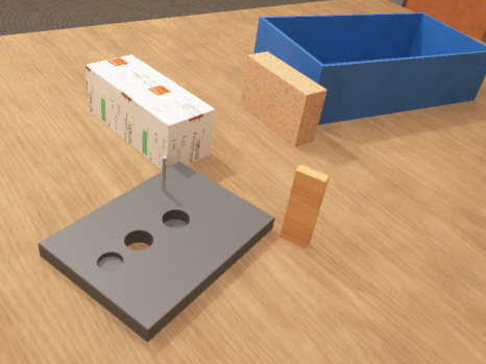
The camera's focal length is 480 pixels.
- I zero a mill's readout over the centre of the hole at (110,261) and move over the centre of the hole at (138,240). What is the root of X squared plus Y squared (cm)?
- About 3.1 cm
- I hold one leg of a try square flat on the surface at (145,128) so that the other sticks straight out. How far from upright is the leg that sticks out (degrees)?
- About 90°
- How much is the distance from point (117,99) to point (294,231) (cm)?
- About 24.1 cm
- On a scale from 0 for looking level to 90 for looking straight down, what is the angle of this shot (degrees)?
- About 38°
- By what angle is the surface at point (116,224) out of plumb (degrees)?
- About 90°
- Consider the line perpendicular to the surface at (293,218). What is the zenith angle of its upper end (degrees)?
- About 90°
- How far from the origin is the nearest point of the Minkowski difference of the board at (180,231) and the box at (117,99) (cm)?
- About 0.5 cm
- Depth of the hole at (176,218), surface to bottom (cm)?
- About 1.2 cm
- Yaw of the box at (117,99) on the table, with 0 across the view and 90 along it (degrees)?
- About 45°
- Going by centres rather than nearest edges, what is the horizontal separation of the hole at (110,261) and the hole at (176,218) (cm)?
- About 7.2 cm
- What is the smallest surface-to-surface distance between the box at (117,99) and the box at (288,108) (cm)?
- About 10.1 cm
